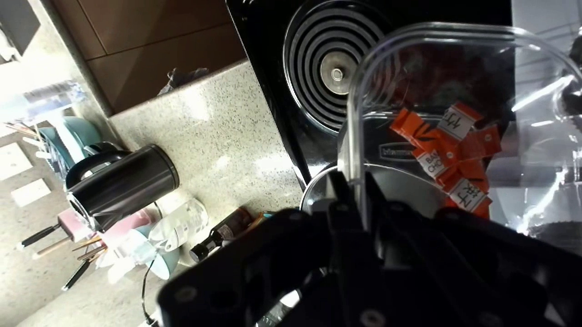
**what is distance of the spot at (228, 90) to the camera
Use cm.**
Approximately 64.4 cm.

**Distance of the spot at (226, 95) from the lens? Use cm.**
Approximately 65.4 cm.

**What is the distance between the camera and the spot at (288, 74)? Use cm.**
Approximately 46.2 cm.

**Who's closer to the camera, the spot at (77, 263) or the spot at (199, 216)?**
The spot at (199, 216).

